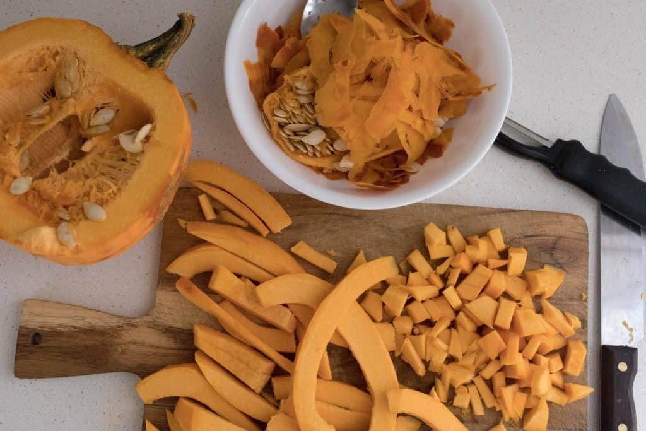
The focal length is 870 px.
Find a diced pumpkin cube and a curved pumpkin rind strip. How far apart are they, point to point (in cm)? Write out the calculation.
Diced pumpkin cube: at (556, 318), depth ≈ 65.8 cm
Curved pumpkin rind strip: at (231, 321), depth ≈ 63.9 cm
Difference in the image plane ≈ 24.5 cm
Depth difference = 65.8 - 63.9 = 1.9 cm
Distance = √(difference in the image plane² + depth difference²) = √(24.5² + 1.9²) = 24.6 cm
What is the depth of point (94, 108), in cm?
59.0
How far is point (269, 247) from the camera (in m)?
0.652
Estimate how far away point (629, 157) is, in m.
0.680
